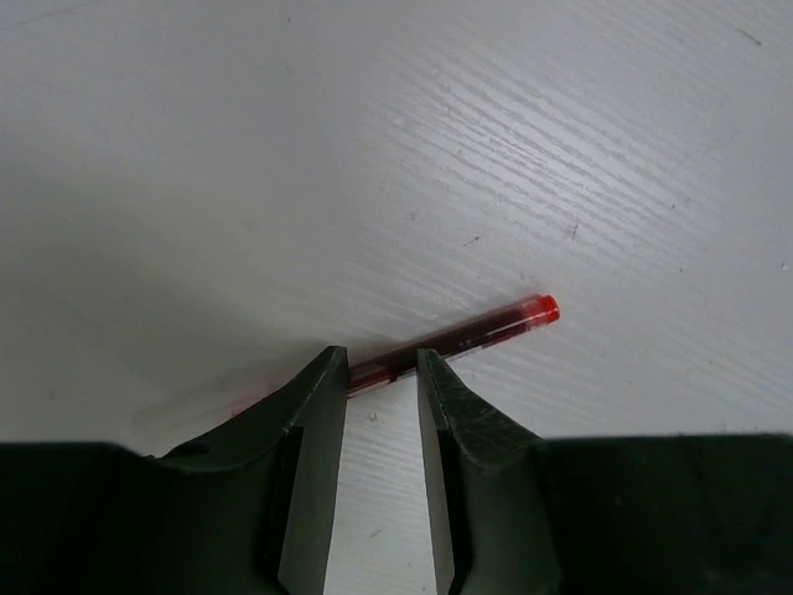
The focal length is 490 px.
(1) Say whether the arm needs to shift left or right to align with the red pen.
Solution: right
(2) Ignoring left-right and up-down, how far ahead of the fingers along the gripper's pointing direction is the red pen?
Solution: ~1.2 cm
